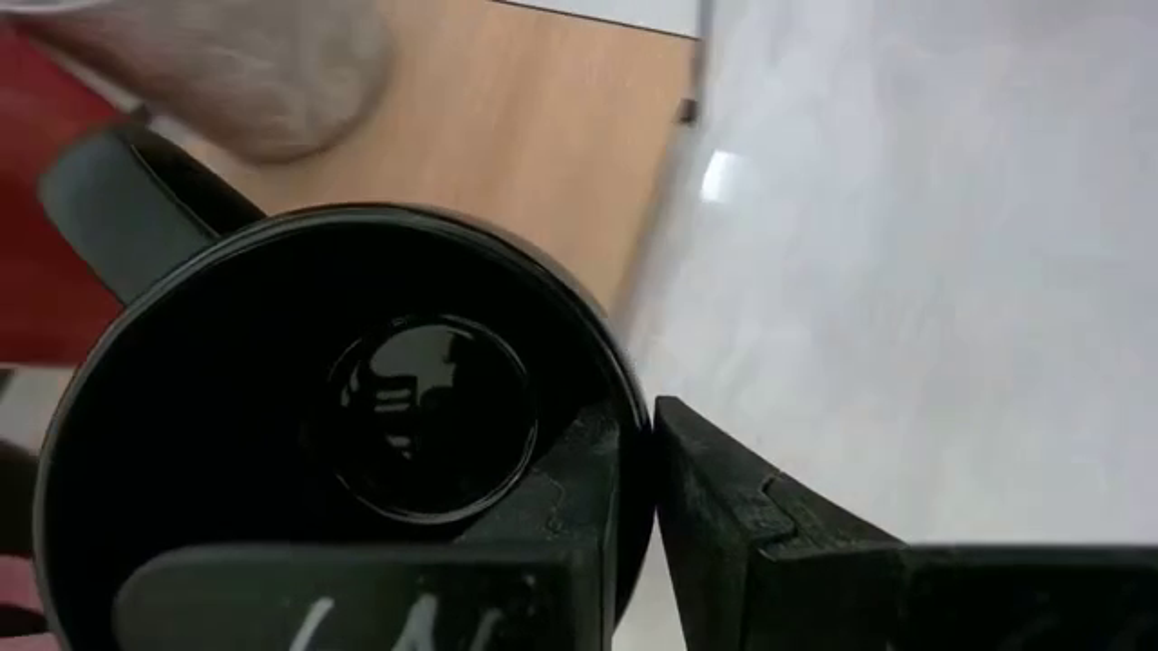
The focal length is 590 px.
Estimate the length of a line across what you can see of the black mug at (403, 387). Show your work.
Physical span ≈ 9.5 cm
Opposite edges: (69, 387), (637, 387)
Apparent span = 637 - 69 = 568 px
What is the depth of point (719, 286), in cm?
24.5
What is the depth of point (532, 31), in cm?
23.1
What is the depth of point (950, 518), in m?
0.213
